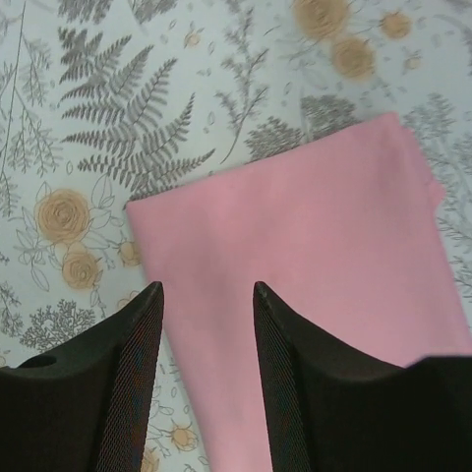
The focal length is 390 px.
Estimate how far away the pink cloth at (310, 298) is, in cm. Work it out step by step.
True size ~ 20.3 cm
Opposite edges: (171, 347), (444, 252)
Apparent size = sqrt((444 - 171)**2 + (347 - 252)**2) = 289 px
Distance = focal length * true size / apparent size = 390 * 20.3 / 289 = 27.4 cm
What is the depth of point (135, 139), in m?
0.279
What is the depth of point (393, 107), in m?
0.275
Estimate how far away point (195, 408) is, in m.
0.279
